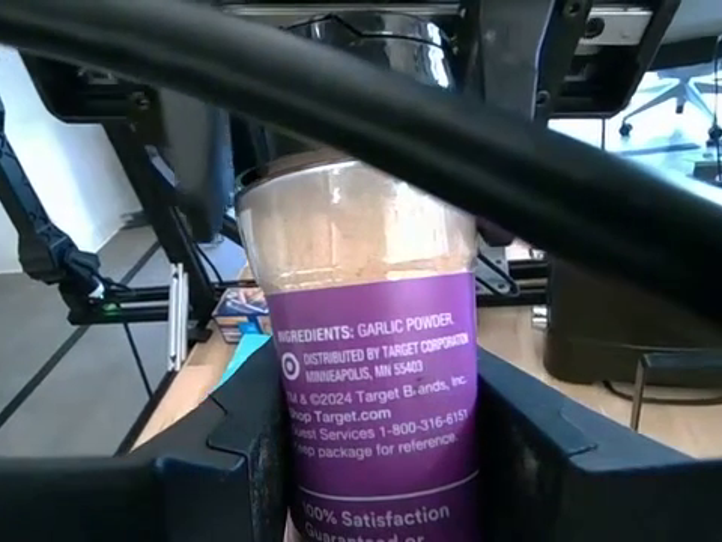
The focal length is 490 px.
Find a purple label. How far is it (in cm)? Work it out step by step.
Pixel: (373, 301)
Opposite edges: (292, 425), (476, 405)
Span in pixels = √((476 - 292)² + (425 - 405)²) = 185 px
True span ≈ 2.9 cm
Distance from the camera = focal length · true span / span in pixels = 490 · 2.9 / 185 = 7.7 cm
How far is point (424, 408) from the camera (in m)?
0.07
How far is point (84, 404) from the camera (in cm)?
187.2
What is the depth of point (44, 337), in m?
2.36
